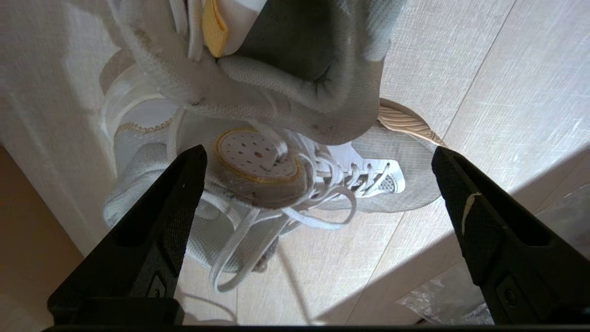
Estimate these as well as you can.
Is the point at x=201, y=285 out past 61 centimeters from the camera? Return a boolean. False
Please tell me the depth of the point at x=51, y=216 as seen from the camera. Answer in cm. 29.3 centimeters.
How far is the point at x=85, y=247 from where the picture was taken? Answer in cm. 32.8 centimeters.
